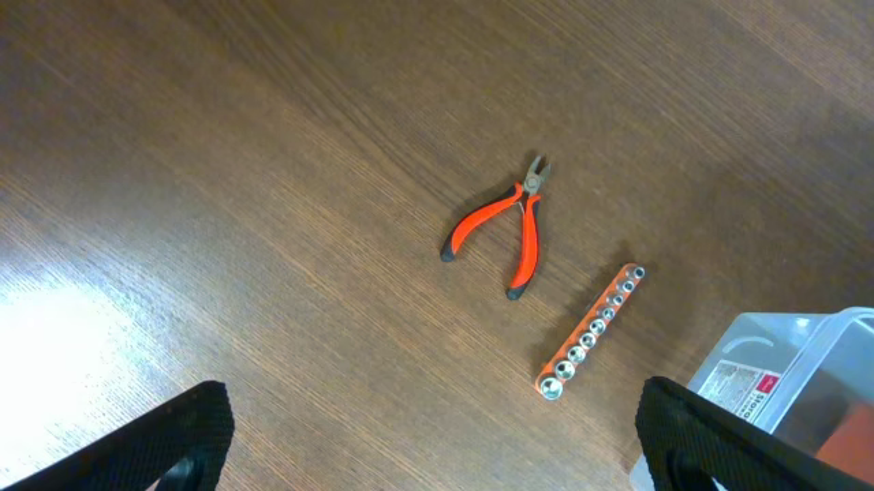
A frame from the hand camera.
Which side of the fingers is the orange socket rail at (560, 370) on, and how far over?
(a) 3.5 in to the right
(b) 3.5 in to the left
(a) 3.5 in to the right
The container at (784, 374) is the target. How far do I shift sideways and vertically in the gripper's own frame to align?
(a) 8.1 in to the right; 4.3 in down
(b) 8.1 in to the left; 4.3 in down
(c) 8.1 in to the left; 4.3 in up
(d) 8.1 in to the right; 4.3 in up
(a) 8.1 in to the right; 4.3 in down
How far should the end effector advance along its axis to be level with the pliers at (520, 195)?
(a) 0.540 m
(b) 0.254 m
(b) 0.254 m
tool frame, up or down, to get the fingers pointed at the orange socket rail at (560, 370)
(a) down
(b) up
(a) down
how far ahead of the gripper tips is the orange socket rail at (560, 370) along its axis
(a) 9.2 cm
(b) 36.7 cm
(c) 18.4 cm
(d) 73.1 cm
(c) 18.4 cm
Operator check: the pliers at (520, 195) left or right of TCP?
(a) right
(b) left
(a) right
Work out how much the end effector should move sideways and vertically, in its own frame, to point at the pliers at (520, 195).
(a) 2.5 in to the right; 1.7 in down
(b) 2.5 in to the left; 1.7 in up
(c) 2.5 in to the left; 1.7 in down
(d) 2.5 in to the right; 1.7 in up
(a) 2.5 in to the right; 1.7 in down
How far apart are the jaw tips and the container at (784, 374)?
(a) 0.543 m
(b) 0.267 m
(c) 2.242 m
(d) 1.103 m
(b) 0.267 m
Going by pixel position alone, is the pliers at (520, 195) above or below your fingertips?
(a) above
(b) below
(a) above
